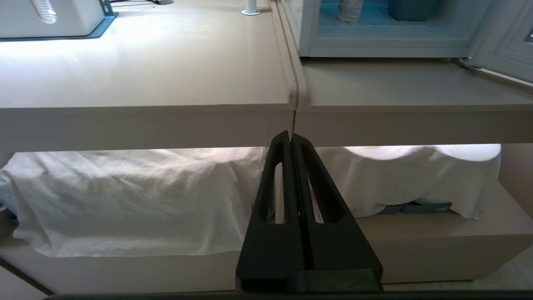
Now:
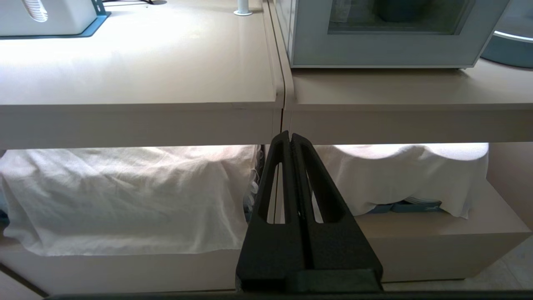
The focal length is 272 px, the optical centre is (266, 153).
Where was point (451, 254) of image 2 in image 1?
[461, 255]
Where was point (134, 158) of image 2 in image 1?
[142, 159]
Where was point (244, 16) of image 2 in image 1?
[252, 16]
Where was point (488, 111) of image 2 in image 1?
[505, 111]
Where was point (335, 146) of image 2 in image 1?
[345, 148]
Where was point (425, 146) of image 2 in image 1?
[436, 146]
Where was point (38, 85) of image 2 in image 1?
[49, 87]
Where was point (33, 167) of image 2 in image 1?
[42, 169]
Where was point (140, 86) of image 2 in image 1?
[150, 88]
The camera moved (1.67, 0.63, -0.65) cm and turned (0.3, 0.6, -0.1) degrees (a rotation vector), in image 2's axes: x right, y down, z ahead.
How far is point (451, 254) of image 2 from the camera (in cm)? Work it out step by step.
Match in image 1: (461, 255)
Lens distortion: small
With the camera's turn undone = (461, 255) rotated by (-0.3, -0.6, 0.1) degrees = (457, 256)
Parallax in x = 457 - 451 = 6 px, too small to triangulate
Depth by eye: about 93.7 cm
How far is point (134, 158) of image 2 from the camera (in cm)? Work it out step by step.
Match in image 1: (142, 159)
Lens distortion: small
With the camera's turn undone = (142, 159) rotated by (-0.3, -0.6, 0.1) degrees = (139, 160)
Parallax in x = 139 - 134 = 5 px, too small to triangulate
Depth by eye: about 77.3 cm
